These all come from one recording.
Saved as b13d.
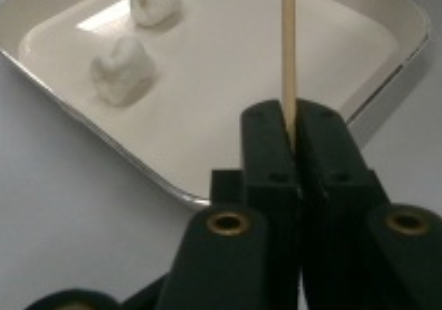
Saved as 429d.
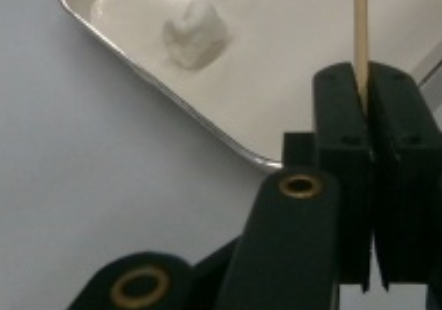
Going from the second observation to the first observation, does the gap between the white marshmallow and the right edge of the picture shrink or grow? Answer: grow
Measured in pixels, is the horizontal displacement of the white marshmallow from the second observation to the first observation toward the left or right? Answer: left
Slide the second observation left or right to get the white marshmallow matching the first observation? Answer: left
